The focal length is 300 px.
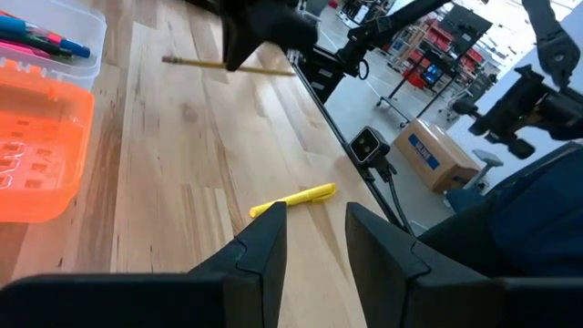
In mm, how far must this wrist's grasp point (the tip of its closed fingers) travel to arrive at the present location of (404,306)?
51

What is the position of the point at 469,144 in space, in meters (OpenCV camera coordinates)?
(1.853, -0.235, 3.086)

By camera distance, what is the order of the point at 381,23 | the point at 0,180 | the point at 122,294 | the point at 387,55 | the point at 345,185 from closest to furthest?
the point at 122,294 < the point at 0,180 < the point at 345,185 < the point at 381,23 < the point at 387,55

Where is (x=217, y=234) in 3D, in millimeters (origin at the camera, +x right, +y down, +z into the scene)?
(-63, 56, 243)

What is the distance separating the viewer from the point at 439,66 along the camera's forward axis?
3.51 metres

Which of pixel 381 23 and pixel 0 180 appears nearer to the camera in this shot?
pixel 0 180

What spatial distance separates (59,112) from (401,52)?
4.21 metres

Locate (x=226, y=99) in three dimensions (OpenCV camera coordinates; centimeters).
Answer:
(-9.4, -9.4, 41.3)

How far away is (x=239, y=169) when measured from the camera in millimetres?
318

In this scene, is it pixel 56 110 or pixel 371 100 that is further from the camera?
pixel 371 100

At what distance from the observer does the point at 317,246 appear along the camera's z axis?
0.964 ft

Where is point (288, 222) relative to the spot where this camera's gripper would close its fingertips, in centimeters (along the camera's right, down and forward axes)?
(-1.6, 3.7, 18.8)

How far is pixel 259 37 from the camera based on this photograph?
0.27m

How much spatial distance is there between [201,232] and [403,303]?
0.20m

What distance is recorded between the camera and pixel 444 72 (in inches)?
136.97

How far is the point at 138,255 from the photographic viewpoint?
197 millimetres

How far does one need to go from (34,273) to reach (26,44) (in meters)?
0.23

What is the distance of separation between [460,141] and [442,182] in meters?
0.69

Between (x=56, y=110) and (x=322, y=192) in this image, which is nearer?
(x=56, y=110)

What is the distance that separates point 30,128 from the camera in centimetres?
21.9

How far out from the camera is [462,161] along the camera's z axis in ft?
9.03

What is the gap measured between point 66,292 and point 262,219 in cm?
5.8

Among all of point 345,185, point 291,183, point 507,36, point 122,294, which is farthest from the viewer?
point 507,36

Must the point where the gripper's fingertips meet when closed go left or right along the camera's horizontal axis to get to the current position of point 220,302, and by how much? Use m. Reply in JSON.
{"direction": "left", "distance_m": 0.019}

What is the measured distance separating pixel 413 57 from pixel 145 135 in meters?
4.07

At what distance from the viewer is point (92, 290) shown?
1.30 inches

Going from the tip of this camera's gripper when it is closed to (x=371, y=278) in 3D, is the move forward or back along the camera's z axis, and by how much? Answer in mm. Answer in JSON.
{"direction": "back", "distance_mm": 30}
